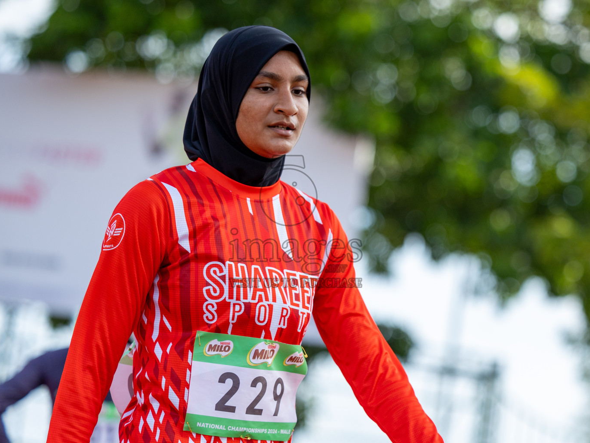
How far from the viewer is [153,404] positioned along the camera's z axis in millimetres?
2715

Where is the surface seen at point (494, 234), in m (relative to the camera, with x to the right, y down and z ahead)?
(1.70, 0.11, 11.51)

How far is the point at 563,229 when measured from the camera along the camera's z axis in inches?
444

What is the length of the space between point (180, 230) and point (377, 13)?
8.42 m

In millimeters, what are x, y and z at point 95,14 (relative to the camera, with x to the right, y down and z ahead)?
(-1772, -1835, 11977)

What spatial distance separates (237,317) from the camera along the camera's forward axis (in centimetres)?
277

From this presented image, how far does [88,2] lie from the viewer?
11.8 m

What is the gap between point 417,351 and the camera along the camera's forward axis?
13038 mm

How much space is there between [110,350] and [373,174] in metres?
10.3

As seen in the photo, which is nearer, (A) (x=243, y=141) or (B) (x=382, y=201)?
(A) (x=243, y=141)

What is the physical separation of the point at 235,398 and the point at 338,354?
21.9 inches

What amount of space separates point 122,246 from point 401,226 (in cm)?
1030

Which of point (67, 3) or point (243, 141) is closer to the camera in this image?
point (243, 141)

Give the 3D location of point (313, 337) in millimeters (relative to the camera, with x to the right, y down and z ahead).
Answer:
(158, 984, 11492)

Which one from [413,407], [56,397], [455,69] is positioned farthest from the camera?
[455,69]

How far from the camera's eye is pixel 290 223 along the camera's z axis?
3150 millimetres

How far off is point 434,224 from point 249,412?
372 inches

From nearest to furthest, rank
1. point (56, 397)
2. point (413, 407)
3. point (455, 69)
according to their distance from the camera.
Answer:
point (56, 397), point (413, 407), point (455, 69)

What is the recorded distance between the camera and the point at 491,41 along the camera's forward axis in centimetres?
1188

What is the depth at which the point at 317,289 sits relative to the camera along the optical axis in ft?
10.9

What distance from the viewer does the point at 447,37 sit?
11335 mm

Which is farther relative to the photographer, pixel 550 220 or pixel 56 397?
pixel 550 220

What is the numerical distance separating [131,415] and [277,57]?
821mm
